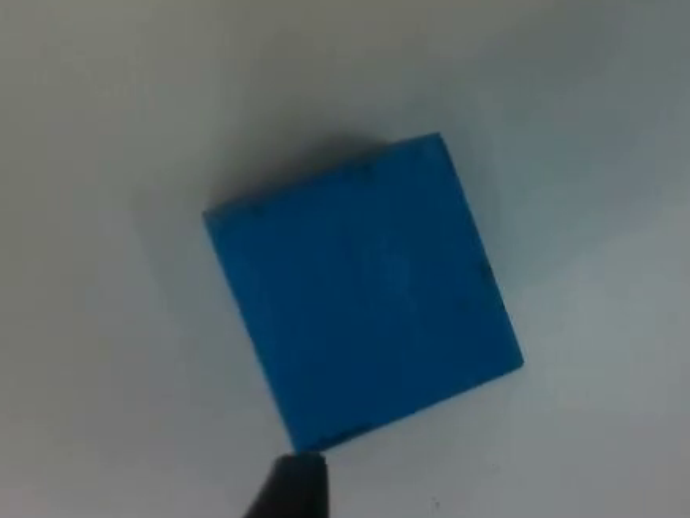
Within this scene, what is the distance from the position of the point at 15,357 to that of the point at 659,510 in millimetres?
162

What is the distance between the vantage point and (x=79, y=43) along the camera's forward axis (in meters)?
0.220

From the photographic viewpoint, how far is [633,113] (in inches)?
9.52

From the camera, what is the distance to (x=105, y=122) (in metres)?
0.222

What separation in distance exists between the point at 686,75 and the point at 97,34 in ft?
0.470

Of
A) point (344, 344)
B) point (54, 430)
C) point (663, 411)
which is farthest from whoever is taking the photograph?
point (663, 411)

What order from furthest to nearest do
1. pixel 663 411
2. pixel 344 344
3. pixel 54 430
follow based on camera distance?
pixel 663 411 > pixel 54 430 > pixel 344 344

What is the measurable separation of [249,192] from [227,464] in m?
0.065

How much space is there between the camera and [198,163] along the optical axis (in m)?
0.226

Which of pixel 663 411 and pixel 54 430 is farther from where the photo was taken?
pixel 663 411

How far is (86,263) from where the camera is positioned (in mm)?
223

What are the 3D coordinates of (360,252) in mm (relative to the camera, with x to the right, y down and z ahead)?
(3, -1, 183)

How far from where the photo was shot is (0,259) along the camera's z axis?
0.723 ft

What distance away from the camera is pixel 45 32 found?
0.219m

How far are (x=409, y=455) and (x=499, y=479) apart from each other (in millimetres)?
24

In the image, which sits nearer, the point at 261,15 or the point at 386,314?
the point at 386,314

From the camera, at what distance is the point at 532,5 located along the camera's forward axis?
23.6cm

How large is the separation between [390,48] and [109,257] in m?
0.082

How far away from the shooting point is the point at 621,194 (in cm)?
24.2

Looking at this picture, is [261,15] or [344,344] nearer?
[344,344]

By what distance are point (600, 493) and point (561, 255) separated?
61 millimetres

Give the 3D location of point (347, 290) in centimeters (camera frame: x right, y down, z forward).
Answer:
(0.0, 0.6, 18.3)

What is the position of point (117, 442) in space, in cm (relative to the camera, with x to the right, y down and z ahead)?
(-5.3, 4.2, 22.6)
